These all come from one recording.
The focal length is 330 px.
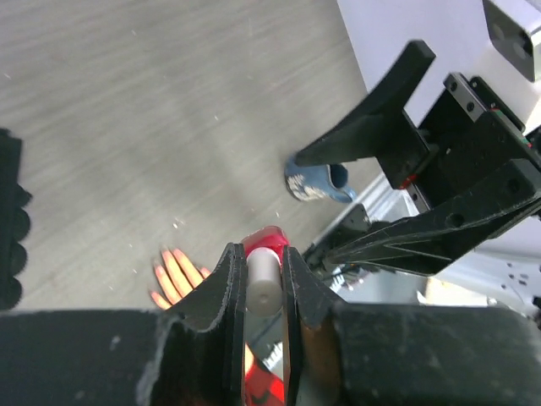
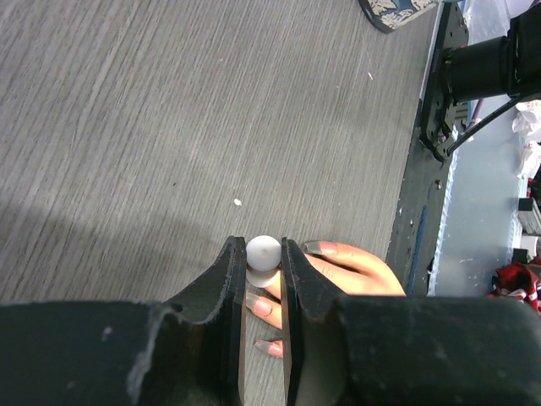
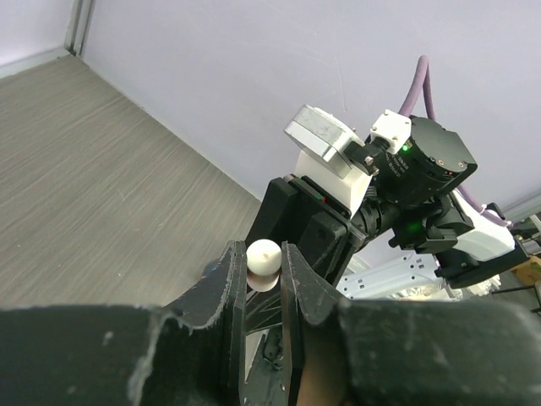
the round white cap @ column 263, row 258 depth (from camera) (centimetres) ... 12.9
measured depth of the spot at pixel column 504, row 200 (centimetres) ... 72.3
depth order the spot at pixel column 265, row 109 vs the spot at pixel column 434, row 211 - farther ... spot at pixel column 265, row 109
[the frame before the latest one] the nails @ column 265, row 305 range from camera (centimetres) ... 20.2
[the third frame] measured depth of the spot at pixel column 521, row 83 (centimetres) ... 58.4
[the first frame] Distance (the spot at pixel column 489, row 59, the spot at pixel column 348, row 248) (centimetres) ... 14.7
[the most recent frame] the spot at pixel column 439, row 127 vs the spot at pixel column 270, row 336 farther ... spot at pixel column 270, row 336
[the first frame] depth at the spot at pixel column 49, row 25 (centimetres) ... 37.0
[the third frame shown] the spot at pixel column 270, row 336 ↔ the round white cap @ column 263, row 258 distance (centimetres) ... 58.8
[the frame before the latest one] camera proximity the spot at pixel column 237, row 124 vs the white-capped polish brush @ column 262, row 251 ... white-capped polish brush @ column 262, row 251
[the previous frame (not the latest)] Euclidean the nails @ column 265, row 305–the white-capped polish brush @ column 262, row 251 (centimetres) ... 8.3
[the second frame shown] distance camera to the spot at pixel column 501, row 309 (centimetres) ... 3.4
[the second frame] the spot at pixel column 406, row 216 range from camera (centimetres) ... 35.3
